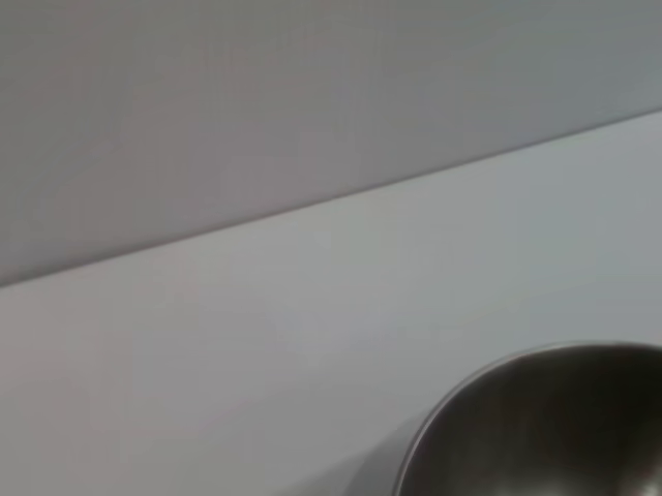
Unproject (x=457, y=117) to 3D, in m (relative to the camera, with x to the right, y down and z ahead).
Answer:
(0.107, -0.107, 0.505)

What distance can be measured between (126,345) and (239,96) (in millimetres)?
183

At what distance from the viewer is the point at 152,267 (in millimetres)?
479

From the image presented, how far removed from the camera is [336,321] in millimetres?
441

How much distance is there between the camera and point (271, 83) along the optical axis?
41.9cm

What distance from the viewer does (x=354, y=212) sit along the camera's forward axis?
52.8 cm

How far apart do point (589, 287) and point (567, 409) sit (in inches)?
6.65

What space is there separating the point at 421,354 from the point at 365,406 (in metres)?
0.06

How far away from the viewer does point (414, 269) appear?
0.48 metres

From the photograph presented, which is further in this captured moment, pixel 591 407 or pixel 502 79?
pixel 502 79

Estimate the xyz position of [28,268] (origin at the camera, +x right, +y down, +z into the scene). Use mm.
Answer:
(-206, 12, 443)

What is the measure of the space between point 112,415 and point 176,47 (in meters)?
0.23

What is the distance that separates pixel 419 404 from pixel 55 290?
27.2 cm

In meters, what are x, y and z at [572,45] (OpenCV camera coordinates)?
(0.195, -0.161, 0.499)

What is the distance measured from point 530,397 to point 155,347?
243 mm

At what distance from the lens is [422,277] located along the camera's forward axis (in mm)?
472

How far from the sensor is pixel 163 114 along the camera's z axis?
402mm

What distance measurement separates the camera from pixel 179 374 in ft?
1.34

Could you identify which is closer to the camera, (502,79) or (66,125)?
(66,125)

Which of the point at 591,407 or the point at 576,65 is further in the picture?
the point at 576,65

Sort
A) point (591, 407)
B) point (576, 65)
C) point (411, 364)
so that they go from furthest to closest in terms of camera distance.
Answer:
point (576, 65) → point (411, 364) → point (591, 407)

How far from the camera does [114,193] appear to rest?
42.8cm

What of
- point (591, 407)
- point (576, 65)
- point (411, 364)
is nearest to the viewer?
point (591, 407)
